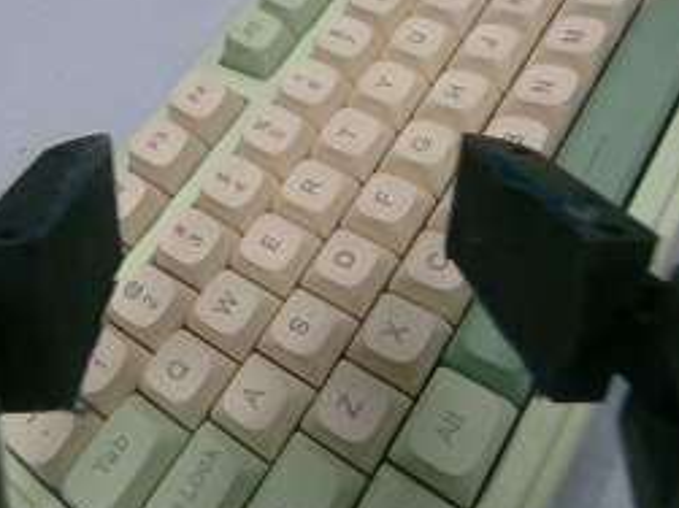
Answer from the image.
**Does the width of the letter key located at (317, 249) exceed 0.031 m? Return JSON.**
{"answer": false}

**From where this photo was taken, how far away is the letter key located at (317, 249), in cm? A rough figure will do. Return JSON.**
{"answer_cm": 15}

